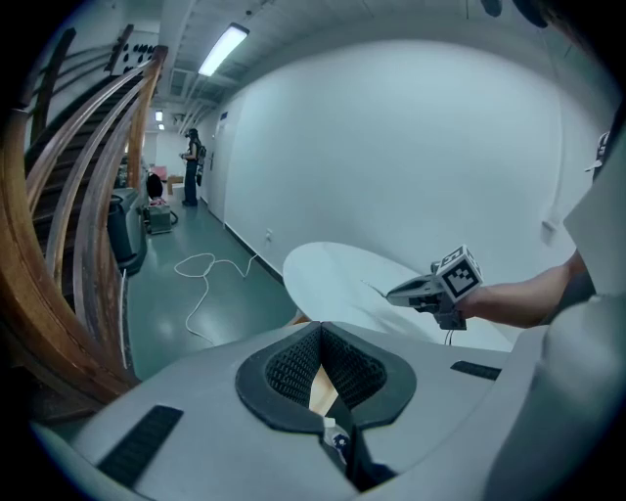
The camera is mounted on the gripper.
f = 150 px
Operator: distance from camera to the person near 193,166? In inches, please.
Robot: approximately 86.1 inches
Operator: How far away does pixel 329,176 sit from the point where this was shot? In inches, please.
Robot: approximately 35.7 inches
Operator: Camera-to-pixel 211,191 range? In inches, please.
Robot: approximately 91.9 inches
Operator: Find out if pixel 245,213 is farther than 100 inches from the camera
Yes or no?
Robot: no
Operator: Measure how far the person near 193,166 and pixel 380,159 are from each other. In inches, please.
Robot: approximately 132.6 inches
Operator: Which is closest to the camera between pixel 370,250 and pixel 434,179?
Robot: pixel 434,179
